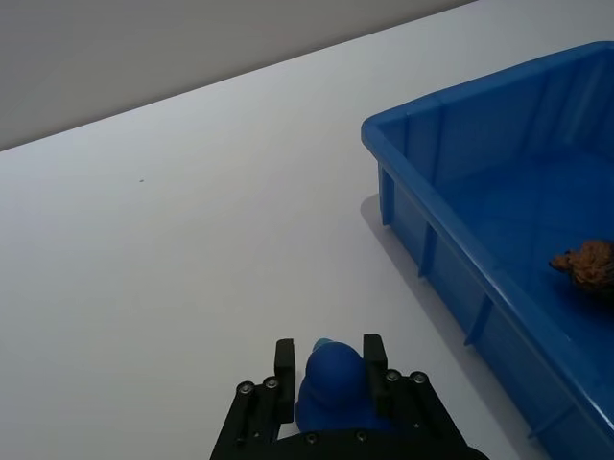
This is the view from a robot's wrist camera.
- camera depth of the box seen at [461, 97]: 20.7 cm
- distance camera to the surface at [92, 408]: 18.6 cm
- depth to the surface at [480, 173]: 25.5 cm
